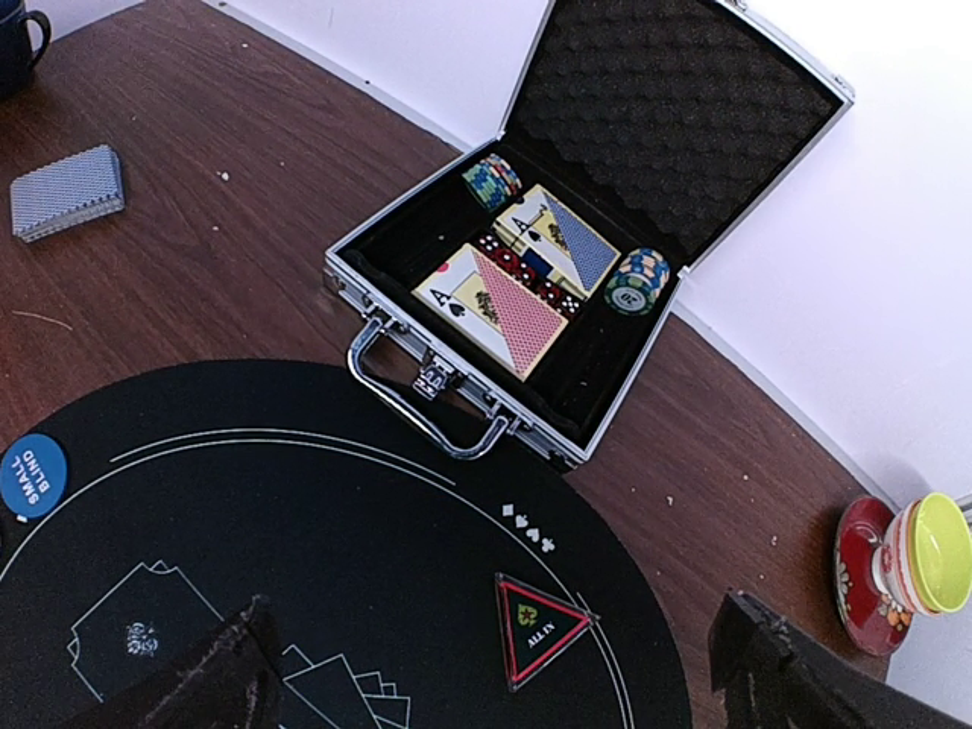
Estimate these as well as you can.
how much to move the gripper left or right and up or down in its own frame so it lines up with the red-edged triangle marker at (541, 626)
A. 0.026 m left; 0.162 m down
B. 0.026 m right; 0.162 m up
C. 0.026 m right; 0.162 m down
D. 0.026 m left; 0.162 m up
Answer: C.
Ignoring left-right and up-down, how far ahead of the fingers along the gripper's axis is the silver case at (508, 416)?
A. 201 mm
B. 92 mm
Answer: A.
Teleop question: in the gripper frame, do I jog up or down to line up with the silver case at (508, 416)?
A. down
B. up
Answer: A.
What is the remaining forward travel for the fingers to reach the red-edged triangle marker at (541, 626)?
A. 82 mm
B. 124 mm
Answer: B.
